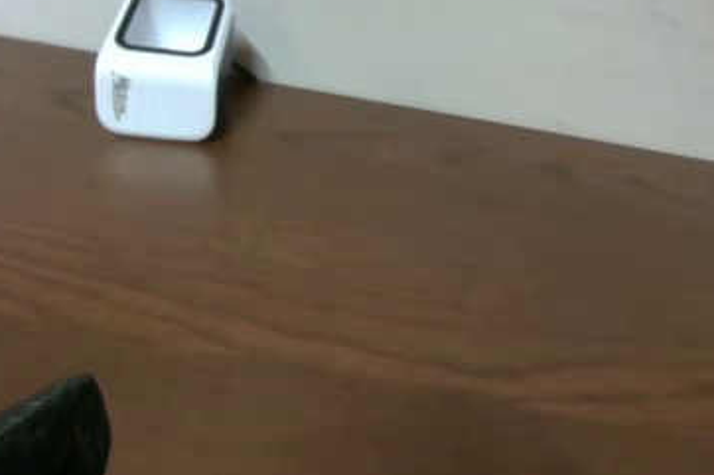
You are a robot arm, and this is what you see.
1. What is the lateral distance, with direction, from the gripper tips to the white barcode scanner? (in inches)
7.4 to the left
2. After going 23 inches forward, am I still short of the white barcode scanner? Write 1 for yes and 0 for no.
0
